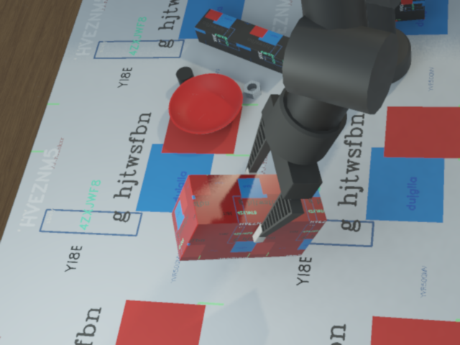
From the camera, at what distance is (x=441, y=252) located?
3.693 feet

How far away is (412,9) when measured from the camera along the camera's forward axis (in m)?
1.341

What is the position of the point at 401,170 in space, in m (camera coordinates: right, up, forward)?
(0.250, 0.003, 1.209)

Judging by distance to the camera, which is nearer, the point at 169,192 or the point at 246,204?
the point at 246,204

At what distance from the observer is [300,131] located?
0.836 metres

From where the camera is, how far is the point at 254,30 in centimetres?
136.7

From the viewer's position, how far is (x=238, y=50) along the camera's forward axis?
137.4 cm

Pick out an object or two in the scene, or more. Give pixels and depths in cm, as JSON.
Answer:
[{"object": "cap", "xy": [184, 74], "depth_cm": 136.3}, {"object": "nut", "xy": [251, 86], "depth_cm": 134.4}]

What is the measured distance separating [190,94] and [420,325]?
0.530 metres

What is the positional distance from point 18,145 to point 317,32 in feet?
5.623

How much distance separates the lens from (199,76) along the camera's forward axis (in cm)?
135.3

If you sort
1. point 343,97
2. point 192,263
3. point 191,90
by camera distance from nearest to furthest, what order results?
point 343,97
point 192,263
point 191,90

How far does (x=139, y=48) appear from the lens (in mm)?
1450

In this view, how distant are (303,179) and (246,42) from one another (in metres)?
0.533

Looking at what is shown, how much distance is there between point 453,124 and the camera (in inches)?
48.61

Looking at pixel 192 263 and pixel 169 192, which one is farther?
pixel 169 192

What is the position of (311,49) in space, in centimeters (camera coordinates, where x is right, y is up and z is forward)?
(7.6, 11.4, 77.1)

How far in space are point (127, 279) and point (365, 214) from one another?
13.93 inches
